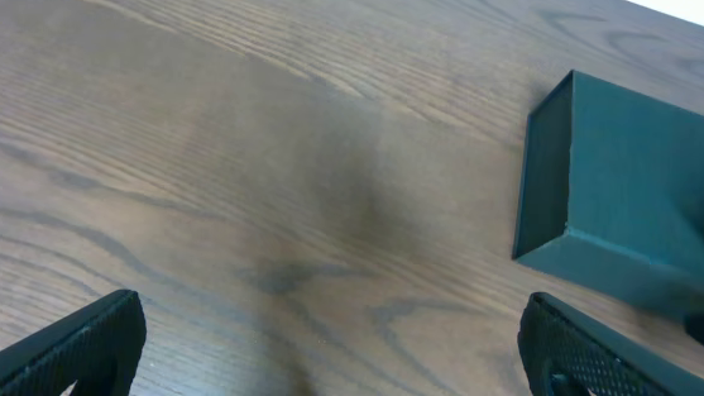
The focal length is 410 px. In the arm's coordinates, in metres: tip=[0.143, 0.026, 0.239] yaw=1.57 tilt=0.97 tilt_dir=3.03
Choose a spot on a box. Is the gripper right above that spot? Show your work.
Box: at (625, 213)
Going straight down, the gripper lands at: (276, 369)
Gap right in the image ≈ 0.266 m
Gap up in the image ≈ 0.111 m
Image right, in the arm's axes = (cos(yaw), sin(yaw)) = (cos(1.57), sin(1.57)) = (0.001, 1.000)
Image up, in the arm's axes = (-sin(yaw), cos(yaw)) = (-1.000, 0.001)
Move = gap right × image right + gap up × image up = 0.266 × (0.001, 1.000) + 0.111 × (-1.000, 0.001) = (-0.111, 0.266) m
Target = tip + move = (0.143, 0.026) + (-0.111, 0.266) = (0.032, 0.292) m
Distance to move = √((-0.111)² + 0.266²) = 0.288 m
Lined up (within 0.02 m)? 0.288 ≥ 0.02, so no
